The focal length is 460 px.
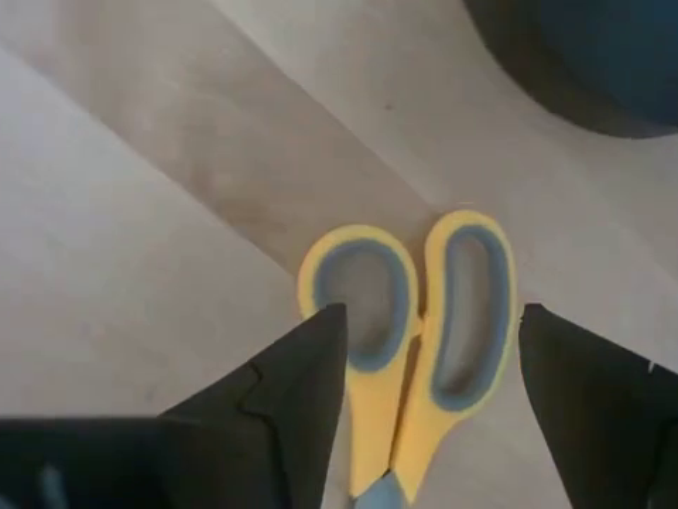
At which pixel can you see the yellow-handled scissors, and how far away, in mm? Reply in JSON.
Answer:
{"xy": [376, 402], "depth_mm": 147}

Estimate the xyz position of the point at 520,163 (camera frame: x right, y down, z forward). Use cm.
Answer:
(6.5, -3.3, 15.9)

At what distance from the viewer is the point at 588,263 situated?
0.17 m

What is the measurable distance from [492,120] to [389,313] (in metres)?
0.07

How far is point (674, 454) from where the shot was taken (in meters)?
0.05

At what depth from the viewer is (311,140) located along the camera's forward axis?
0.484 ft

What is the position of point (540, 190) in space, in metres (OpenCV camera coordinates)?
(0.073, -0.023, 0.161)

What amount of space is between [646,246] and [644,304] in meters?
0.02

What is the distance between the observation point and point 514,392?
167 millimetres

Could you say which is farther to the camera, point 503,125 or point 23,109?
point 503,125

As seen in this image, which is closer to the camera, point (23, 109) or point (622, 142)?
point (23, 109)

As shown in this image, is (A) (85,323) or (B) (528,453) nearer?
(A) (85,323)

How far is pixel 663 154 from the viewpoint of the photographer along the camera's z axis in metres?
0.17

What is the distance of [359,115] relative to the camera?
0.15 metres

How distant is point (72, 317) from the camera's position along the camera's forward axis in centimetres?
14.3

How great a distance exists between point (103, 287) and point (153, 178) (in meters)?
0.04

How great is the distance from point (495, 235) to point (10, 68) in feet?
0.49

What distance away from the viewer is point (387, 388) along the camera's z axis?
14.6cm
